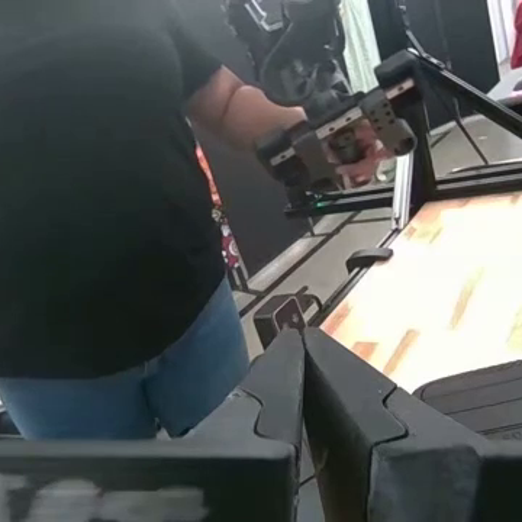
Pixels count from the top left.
distance from fingertips to the black shirt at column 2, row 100 (cm)? Just the number.
Answer:
39.4
